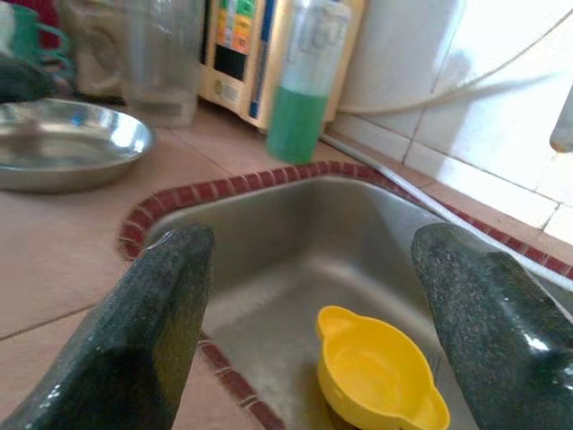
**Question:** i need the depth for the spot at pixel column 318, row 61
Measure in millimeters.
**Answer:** 362 mm

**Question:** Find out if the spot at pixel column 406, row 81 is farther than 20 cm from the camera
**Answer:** yes

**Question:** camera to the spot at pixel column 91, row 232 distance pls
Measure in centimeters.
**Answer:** 23.8 cm

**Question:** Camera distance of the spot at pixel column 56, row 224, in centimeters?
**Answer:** 23.7 cm

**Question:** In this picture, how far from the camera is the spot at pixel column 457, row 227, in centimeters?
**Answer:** 8.7 cm

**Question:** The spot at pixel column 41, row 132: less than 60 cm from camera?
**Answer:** yes

